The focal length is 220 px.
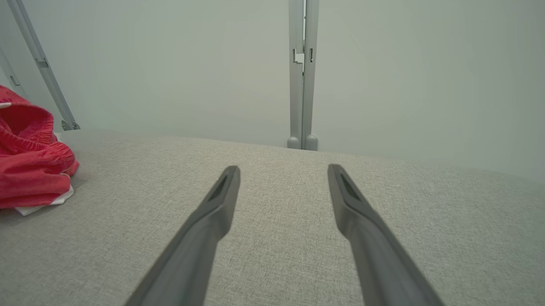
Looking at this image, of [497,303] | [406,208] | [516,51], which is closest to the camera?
[497,303]

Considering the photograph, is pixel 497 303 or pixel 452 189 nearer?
pixel 497 303

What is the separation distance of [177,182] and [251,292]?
0.184 m

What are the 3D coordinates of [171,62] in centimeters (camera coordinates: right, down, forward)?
(-31.8, -28.4, 69.5)

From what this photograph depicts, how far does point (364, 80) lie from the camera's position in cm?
58.9

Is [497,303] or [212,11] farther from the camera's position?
[212,11]

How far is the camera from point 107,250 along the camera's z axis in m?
0.208

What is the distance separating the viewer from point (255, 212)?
243 mm

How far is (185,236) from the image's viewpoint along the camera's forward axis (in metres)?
0.067

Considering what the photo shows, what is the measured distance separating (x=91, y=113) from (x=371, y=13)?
41.30 inches

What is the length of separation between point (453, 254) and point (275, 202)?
0.579ft

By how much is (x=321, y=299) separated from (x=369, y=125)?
0.575 meters

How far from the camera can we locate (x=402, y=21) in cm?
50.4

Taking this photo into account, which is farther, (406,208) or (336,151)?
(336,151)

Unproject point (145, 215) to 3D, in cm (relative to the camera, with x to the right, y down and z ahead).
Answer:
(-14.1, 7.0, 24.5)

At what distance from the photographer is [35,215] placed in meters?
0.254

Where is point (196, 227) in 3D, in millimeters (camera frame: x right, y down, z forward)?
(-24, 24, 71)

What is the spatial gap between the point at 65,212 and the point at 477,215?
0.472m

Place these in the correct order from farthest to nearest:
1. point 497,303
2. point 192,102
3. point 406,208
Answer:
1. point 192,102
2. point 406,208
3. point 497,303

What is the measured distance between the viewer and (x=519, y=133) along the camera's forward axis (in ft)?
1.815

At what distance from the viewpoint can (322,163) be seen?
0.341 m

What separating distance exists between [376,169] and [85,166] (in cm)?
44.9

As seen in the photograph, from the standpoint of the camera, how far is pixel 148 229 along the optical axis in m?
0.228
